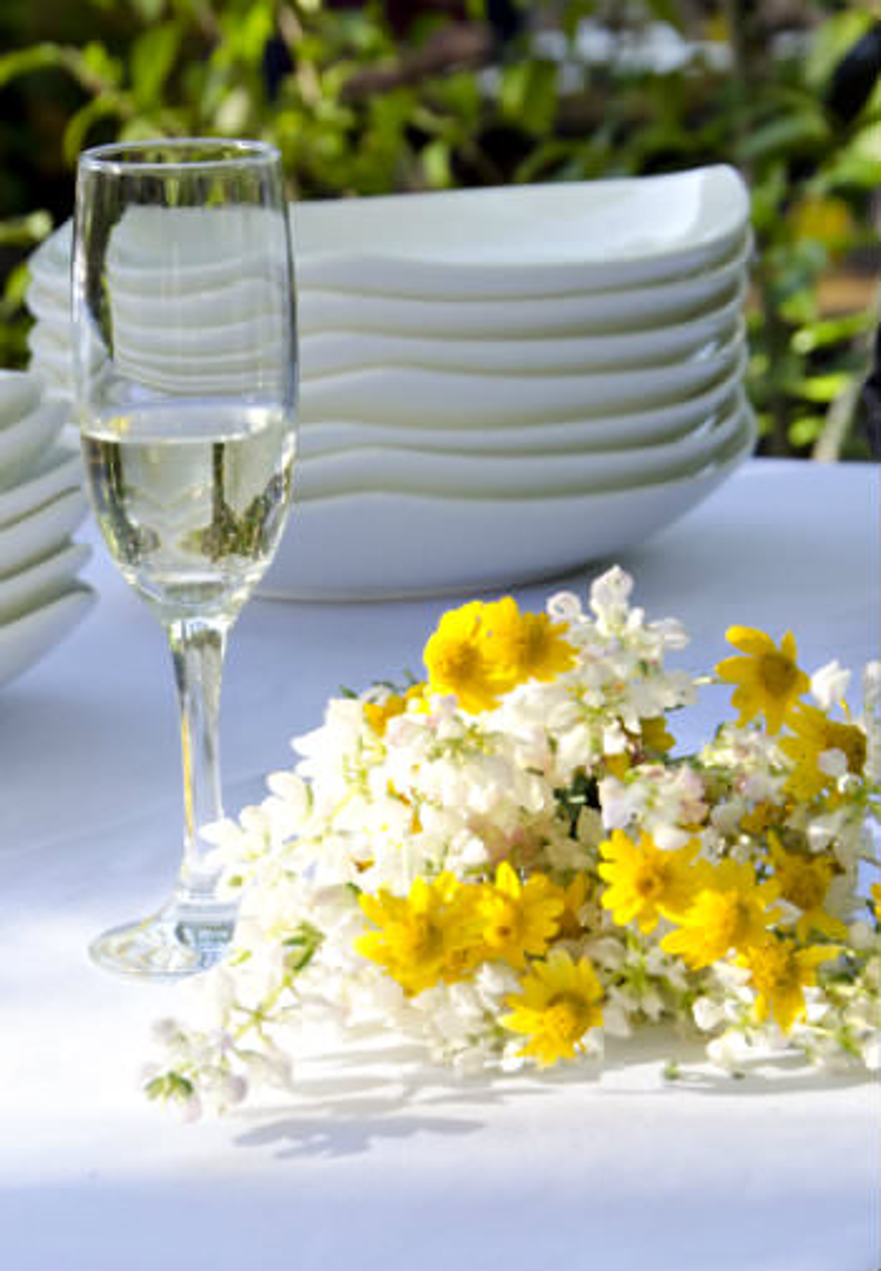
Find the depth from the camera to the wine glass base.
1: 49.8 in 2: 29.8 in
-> 2
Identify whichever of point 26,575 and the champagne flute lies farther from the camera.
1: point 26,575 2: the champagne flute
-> 1
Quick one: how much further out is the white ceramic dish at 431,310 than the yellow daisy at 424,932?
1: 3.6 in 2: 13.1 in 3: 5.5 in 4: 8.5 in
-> 2
